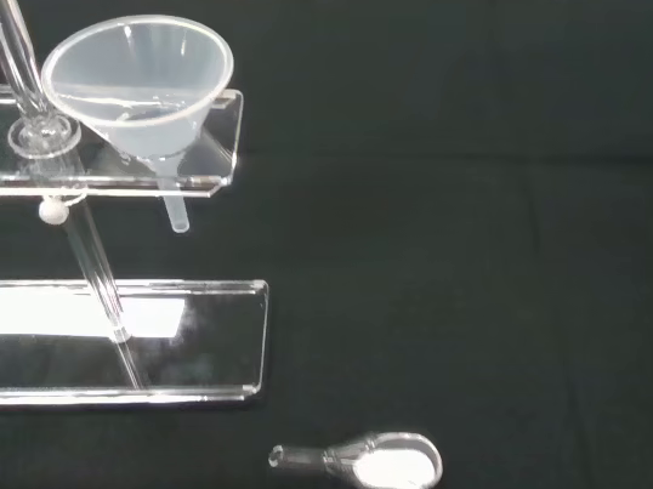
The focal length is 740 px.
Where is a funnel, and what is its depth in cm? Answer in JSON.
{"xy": [141, 79], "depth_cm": 38.5}
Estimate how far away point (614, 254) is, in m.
0.606
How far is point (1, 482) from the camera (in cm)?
45.2
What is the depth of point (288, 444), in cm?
47.8
